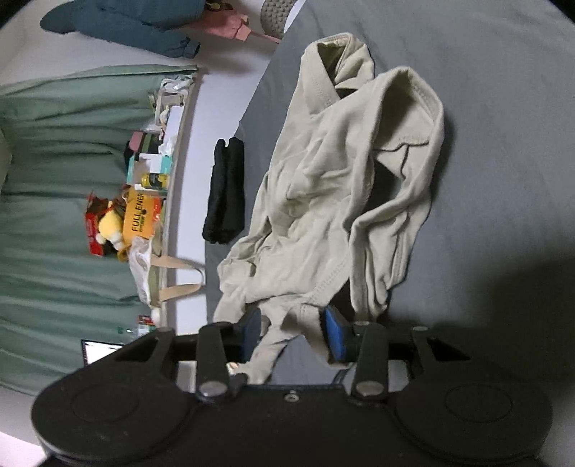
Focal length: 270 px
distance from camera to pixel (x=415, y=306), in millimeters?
138
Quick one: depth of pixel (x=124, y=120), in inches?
46.1
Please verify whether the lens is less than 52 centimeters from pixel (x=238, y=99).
No
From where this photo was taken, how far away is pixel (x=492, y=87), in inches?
3.5
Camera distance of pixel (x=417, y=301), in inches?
5.4
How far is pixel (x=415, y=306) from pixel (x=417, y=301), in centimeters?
0.3
